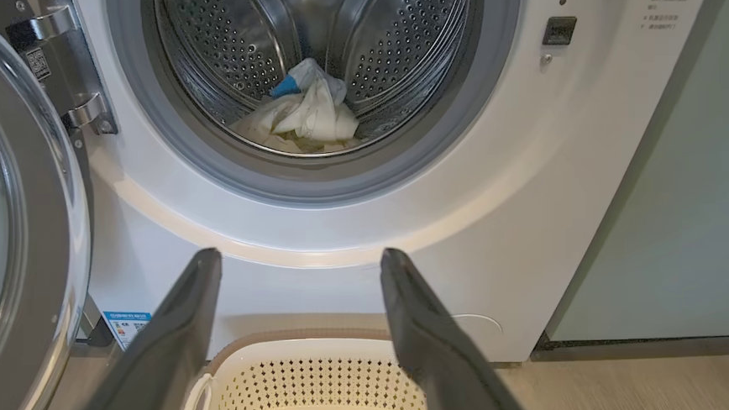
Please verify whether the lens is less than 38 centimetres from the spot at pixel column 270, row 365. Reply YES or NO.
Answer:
NO
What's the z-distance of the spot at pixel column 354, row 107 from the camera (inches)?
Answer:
I'd estimate 22.8 inches.
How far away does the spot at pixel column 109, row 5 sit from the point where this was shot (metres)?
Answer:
The camera is 0.292 metres from the spot at pixel column 109, row 5.
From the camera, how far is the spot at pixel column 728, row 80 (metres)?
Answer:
It's about 0.358 metres away.
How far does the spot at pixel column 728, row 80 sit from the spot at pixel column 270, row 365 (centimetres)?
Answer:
I'd say 53.7 centimetres.
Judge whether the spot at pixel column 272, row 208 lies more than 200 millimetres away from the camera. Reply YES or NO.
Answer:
YES
